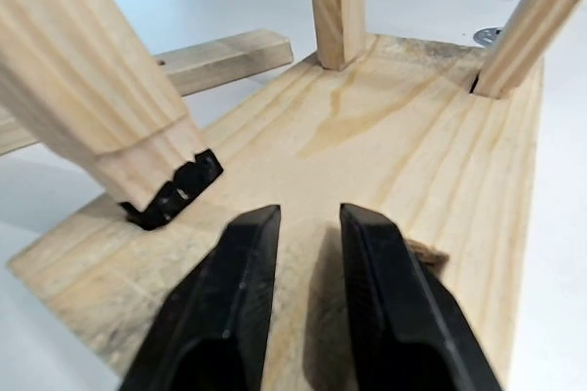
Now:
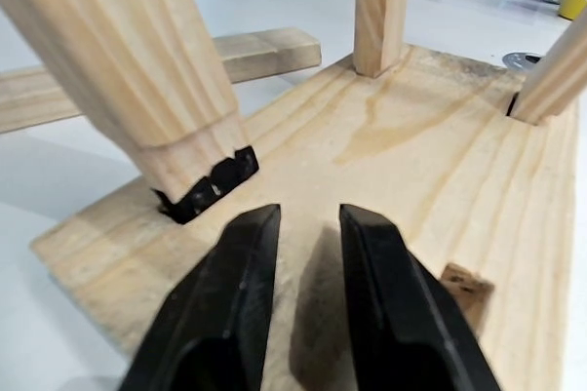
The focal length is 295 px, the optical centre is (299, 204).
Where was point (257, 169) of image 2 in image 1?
[222, 170]
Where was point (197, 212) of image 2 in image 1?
[167, 217]
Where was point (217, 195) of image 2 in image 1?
[185, 199]
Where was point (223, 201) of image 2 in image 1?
[192, 204]
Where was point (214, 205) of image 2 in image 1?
[184, 209]
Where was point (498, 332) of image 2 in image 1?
hidden
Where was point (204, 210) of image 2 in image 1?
[175, 215]
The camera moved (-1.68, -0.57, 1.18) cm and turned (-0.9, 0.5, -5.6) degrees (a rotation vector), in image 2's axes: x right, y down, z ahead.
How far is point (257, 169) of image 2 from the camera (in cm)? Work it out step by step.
Match in image 1: (222, 170)
Lens distortion: small
Corrected for the turn = (222, 170) rotated by (0.9, -0.5, 5.6) degrees = (223, 158)
Parallax in x = 223 - 257 = -34 px
Pixels from centre = 223 - 299 = -76 px
Depth = (focal length · move right - pixels from centre · move ahead) / parallax = (295 · (-1.68) - (-76) · 1.18) / (-34) = (-495.6 - (-89.68)) / (-34) = -405.92 / (-34) = 11.9 cm
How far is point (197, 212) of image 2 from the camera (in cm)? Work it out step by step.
Match in image 1: (167, 217)
Lens distortion: small
Corrected for the turn = (167, 217) rotated by (0.9, -0.5, 5.6) degrees = (164, 199)
Parallax in x = 164 - 197 = -33 px
Pixels from centre = 164 - 299 = -135 px
Depth = (focal length · move right - pixels from centre · move ahead) / parallax = (295 · (-1.68) - (-135) · 1.18) / (-33) = (-495.6 - (-159.3)) / (-33) = -336.3 / (-33) = 10.2 cm
